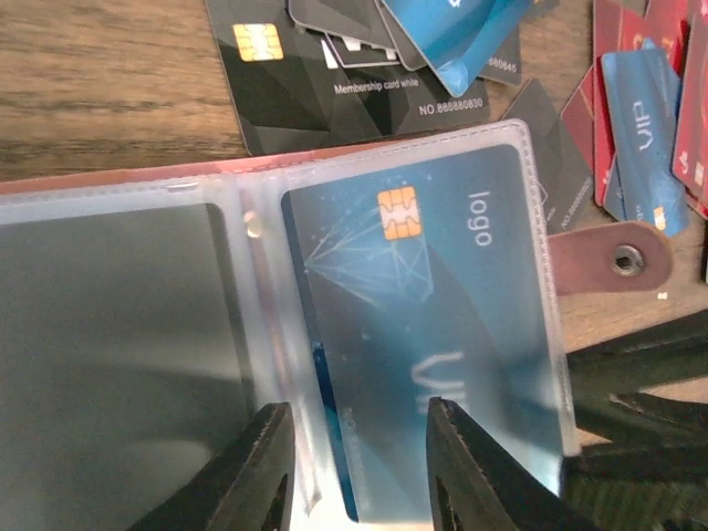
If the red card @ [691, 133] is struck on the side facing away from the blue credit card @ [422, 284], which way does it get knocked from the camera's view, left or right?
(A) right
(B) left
B
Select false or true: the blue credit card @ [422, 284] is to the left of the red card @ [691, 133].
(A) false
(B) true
B
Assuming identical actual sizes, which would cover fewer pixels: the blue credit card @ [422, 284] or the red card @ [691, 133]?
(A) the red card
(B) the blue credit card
A
